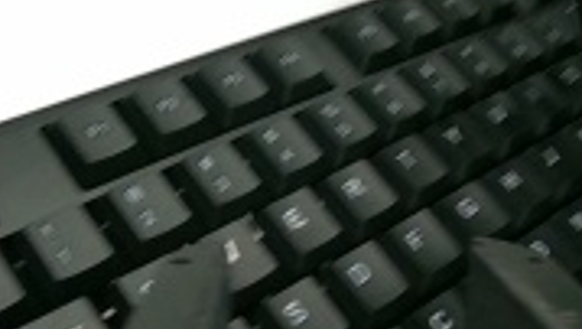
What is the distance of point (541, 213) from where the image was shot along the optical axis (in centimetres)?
18.7

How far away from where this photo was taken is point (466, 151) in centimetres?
18.8

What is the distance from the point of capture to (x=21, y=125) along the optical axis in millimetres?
157

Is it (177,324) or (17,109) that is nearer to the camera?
(177,324)

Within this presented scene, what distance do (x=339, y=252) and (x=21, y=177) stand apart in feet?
0.23

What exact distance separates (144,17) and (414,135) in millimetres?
91

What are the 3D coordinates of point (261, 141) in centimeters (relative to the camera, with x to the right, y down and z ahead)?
(-0.7, -0.5, 16.9)

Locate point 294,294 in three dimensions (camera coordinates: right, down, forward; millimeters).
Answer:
(1, 27, 147)

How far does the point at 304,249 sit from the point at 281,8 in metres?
0.11

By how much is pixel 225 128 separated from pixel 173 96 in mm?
14

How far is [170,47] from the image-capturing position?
0.21m

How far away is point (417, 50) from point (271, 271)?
9.4 cm

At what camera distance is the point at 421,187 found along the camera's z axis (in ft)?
0.57

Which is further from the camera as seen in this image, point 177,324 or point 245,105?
point 245,105

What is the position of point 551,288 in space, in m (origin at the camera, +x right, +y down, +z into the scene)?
(0.031, 0.015, 0.083)

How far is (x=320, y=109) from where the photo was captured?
0.18 meters

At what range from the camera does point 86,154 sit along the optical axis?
0.15 metres

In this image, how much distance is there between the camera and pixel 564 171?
0.638 feet

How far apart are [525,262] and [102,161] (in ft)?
0.32

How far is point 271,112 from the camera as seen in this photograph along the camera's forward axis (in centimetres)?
18.2
